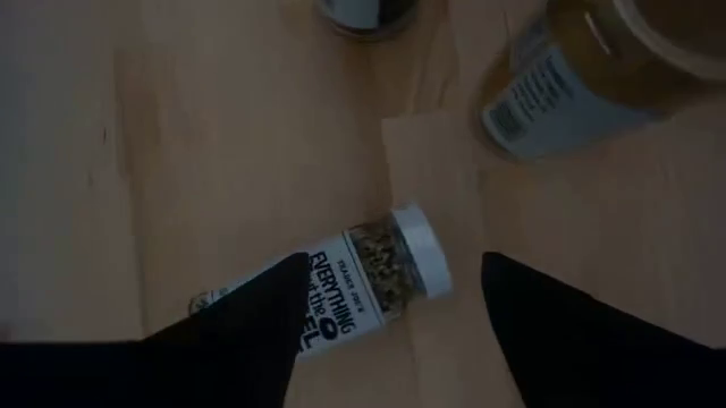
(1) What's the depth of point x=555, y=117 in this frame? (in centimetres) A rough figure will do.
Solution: 13 cm.
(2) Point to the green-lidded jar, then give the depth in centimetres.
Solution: I don't see any green-lidded jar in this image.
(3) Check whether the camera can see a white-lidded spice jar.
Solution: yep
